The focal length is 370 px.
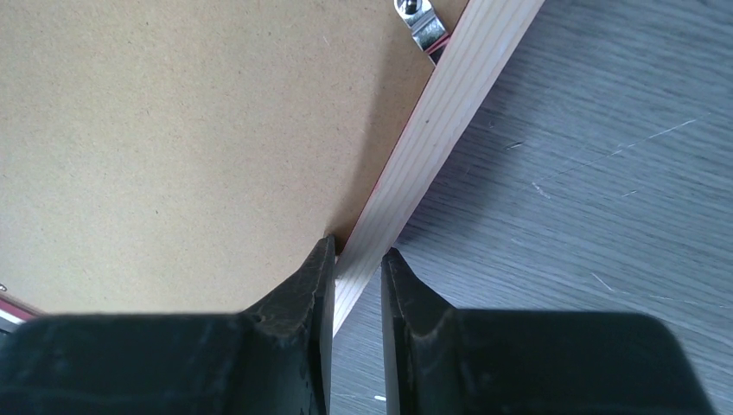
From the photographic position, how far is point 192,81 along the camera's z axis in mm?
137

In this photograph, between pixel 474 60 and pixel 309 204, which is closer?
pixel 474 60

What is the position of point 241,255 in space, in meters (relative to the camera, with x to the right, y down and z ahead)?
(-0.064, 0.024, 0.189)

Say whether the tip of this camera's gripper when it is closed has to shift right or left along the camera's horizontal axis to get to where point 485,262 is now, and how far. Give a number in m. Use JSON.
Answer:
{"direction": "right", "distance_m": 0.050}

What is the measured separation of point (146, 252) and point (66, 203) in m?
0.050

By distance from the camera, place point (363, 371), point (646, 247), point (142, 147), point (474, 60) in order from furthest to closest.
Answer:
point (363, 371) > point (142, 147) > point (646, 247) > point (474, 60)

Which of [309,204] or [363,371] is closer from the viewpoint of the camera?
[309,204]

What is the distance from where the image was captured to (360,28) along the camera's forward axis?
0.109m

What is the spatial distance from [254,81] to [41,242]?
0.210 metres

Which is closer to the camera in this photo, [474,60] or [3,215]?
[474,60]

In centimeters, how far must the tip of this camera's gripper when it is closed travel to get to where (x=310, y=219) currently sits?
2.8

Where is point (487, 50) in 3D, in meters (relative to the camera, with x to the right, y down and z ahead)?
(0.031, -0.042, 0.098)

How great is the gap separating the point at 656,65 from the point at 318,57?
3.72 inches

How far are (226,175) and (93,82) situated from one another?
0.208 ft

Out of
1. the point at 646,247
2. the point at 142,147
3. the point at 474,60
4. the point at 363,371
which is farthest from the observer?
the point at 363,371

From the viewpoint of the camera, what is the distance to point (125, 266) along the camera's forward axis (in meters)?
0.225

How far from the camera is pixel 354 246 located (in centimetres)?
14.5

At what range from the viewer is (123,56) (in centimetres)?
13.9

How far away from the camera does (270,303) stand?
0.086 meters

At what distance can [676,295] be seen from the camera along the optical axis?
135 millimetres

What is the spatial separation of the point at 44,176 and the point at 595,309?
27.4 cm

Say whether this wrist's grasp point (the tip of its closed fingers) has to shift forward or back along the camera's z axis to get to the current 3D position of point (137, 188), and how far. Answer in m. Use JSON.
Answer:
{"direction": "forward", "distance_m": 0.031}

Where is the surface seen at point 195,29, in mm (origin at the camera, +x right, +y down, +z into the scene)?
(-58, -60, 125)

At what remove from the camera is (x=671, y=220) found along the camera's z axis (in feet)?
0.394

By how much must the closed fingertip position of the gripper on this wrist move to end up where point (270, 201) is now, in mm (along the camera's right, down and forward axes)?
(-40, -20, 13)

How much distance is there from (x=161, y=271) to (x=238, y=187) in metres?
0.097

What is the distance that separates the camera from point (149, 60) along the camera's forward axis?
0.137 m
